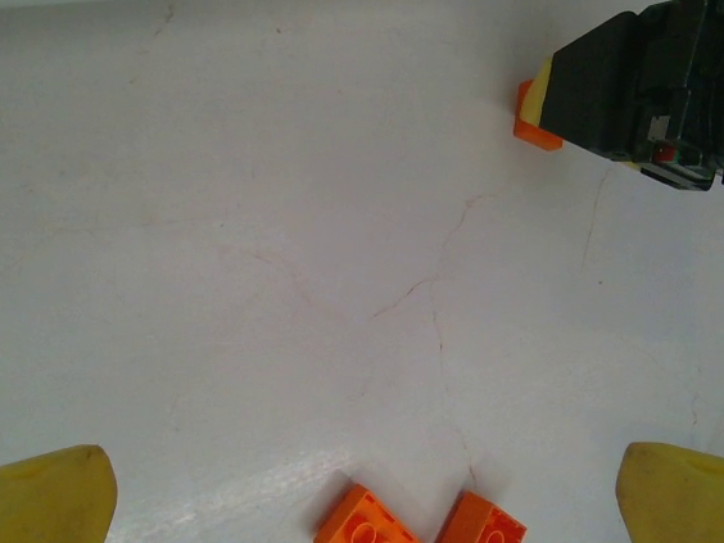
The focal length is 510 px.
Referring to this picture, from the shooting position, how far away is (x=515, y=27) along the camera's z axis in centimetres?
28.9

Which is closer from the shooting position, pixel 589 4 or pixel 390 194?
pixel 390 194

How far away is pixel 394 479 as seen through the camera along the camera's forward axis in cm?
24.3

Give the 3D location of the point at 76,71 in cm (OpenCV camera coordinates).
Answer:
(-9.9, -6.9, 17.3)

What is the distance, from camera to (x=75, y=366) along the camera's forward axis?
172 mm

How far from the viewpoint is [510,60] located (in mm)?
287

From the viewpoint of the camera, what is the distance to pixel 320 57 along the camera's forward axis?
8.79 inches

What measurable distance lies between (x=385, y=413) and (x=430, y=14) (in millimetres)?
200

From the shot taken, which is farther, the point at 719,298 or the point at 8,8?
the point at 719,298

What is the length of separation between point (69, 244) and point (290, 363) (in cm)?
9.6

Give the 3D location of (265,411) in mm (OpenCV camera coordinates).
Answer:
(-41, 58, 209)

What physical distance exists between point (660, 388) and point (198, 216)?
0.351 m

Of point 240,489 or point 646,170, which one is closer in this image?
point 240,489

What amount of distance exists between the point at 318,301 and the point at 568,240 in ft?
0.577

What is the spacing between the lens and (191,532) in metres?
0.192

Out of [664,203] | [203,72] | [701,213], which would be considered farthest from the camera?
[701,213]

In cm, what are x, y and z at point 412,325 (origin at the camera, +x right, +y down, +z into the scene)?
(2.5, 2.7, 24.9)

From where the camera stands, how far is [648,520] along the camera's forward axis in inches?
3.34

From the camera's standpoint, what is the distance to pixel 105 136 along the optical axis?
178 millimetres

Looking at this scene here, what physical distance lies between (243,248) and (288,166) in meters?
0.041

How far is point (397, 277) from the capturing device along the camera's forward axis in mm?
245

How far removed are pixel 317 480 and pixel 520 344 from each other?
14.0 centimetres

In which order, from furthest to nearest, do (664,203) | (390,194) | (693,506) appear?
(664,203) → (390,194) → (693,506)
